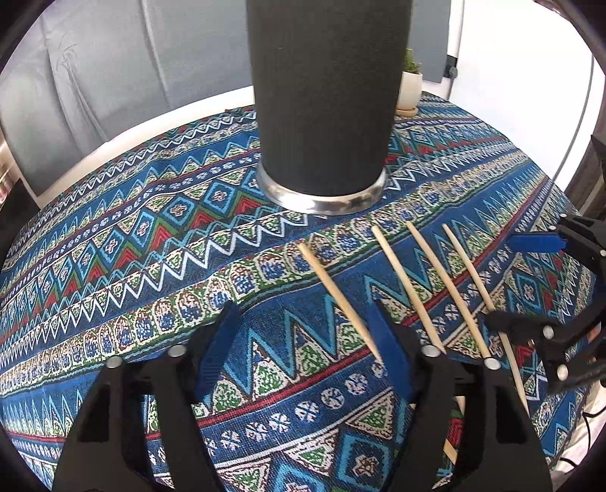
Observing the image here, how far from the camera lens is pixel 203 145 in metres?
0.239

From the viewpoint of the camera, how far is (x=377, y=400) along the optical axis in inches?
3.73

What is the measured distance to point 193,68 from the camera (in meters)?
0.289

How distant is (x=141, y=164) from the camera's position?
227 millimetres

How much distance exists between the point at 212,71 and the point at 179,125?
123 millimetres

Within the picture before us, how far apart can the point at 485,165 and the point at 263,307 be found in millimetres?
322

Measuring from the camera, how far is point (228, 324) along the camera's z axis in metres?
0.101

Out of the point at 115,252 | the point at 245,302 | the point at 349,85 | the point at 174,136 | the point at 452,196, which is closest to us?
the point at 349,85

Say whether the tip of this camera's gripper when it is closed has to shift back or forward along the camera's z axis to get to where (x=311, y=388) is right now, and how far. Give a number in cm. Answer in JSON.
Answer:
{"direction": "back", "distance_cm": 3.0}

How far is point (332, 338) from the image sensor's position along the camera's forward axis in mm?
116

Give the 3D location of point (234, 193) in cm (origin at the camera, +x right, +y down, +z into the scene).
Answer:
(-5.6, -4.4, 18.4)

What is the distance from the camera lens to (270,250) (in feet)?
0.489

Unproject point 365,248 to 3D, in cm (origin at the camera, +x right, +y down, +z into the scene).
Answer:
(4.1, 0.1, 15.0)

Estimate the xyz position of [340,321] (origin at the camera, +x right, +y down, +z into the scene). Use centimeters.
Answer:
(2.1, 4.0, 12.1)

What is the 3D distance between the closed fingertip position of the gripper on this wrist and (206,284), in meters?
0.060

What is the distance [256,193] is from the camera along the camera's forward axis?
0.604ft

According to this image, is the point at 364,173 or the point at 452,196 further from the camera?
the point at 452,196

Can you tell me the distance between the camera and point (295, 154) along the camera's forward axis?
14.3 centimetres

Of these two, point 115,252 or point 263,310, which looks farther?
point 115,252

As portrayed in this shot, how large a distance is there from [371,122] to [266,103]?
66mm

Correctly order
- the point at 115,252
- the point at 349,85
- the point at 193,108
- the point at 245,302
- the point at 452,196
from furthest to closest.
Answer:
the point at 193,108 → the point at 452,196 → the point at 115,252 → the point at 245,302 → the point at 349,85

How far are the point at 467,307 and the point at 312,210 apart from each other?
128 mm

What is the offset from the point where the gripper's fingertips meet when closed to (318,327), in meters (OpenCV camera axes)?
(0.009, 0.008, -0.011)

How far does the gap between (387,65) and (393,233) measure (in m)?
0.112

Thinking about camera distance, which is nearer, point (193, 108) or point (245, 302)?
point (245, 302)

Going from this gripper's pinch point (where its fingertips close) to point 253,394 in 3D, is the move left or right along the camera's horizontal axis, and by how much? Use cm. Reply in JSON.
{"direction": "left", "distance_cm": 2.4}

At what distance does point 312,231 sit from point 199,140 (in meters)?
0.200
